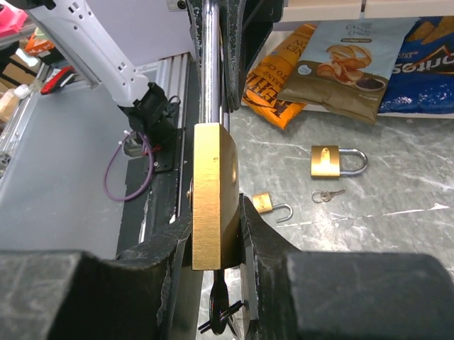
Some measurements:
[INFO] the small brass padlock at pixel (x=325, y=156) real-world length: 10.1 centimeters
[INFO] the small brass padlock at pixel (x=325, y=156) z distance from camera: 52.0 centimeters
